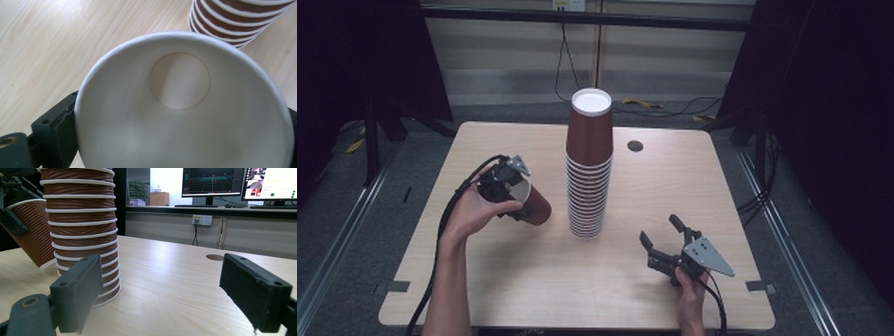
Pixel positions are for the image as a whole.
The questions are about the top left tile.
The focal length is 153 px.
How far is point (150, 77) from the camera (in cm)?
14.5
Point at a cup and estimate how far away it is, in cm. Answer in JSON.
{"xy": [181, 105], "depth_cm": 15.0}
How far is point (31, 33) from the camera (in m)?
0.220
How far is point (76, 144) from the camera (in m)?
0.074
